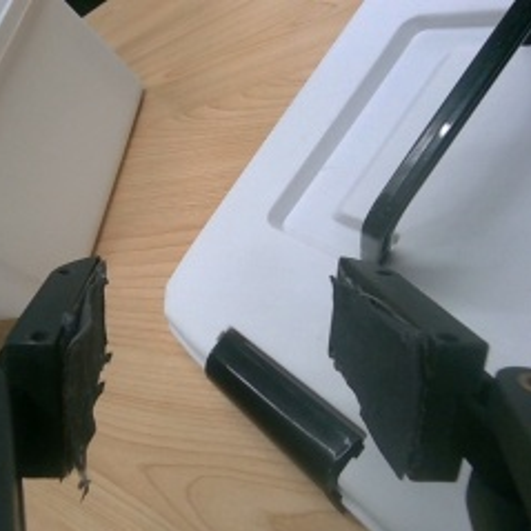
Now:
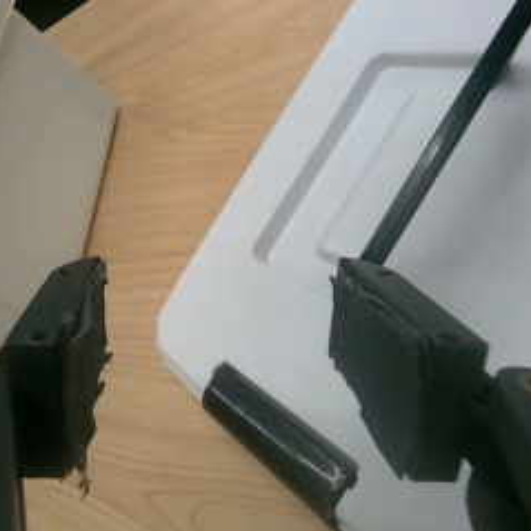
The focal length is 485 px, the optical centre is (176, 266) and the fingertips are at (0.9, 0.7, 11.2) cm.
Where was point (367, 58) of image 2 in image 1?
[400, 22]
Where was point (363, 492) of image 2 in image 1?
[366, 466]
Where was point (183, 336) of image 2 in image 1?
[190, 308]
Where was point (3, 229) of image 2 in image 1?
[20, 196]
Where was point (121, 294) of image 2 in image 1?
[134, 268]
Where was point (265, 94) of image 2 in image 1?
[291, 69]
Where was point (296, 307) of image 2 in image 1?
[309, 272]
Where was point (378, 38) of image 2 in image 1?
[412, 4]
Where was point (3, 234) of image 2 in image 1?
[19, 201]
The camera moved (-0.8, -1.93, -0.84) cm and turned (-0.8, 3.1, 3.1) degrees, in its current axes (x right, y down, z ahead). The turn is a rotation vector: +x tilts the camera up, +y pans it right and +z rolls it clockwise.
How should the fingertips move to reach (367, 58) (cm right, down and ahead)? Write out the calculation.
Match in image 1: (400, 22)
Lens distortion: small
Corrected for the turn = (400, 22) rotated by (0.8, -3.1, -3.1) degrees = (357, 8)
Shift in y = 8 − 58 = -50 px
Pixels from centre = 8 − 266 = -258 px
Depth = (focal length × move down − pixels from centre × move ahead) / shift = (485 × (-1.93) − (-258) × (-0.84)) / (-50) = (-936.05 − 216.72) / (-50) = -1152.77 / (-50) = 23.1 cm
Right of the camera = (x − centre x) × depth / focal length = (367 − 176) × 23.1 / 485 = 9.1 cm
Down from the camera = (y − centre y) × depth / focal length = (58 − 266) × 23.1 / 485 = -9.9 cm
From the fingertips = (right, down, depth) − fingertips = (9.1, -9.9, 23.1) − (0.9, 0.7, 11.2) = (8.2, -10.6, 11.9) cm
Between the fingers? no
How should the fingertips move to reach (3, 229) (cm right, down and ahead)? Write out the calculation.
Match in image 1: (20, 196)
Lens distortion: small
Corrected for the turn = (20, 196) rotated by (0.8, -3.1, -3.1) degrees = (-14, 197)
Shift in y = 197 − 229 = -32 px
Pixels from centre = 197 − 266 = -69 px
Depth = (focal length × move down − pixels from centre × move ahead) / shift = (485 × (-1.93) − (-69) × (-0.84)) / (-32) = (-936.05 − 57.96) / (-32) = -994.01 / (-32) = 31.1 cm
Right of the camera = (x − centre x) × depth / focal length = (3 − 176) × 31.1 / 485 = -11.1 cm
Down from the camera = (y − centre y) × depth / focal length = (229 − 266) × 31.1 / 485 = -2.4 cm
From the fingertips = (right, down, depth) − fingertips = (-11.1, -2.4, 31.1) − (0.9, 0.7, 11.2) = (-12.0, -3.1, 19.9) cm
Between the fingers? no
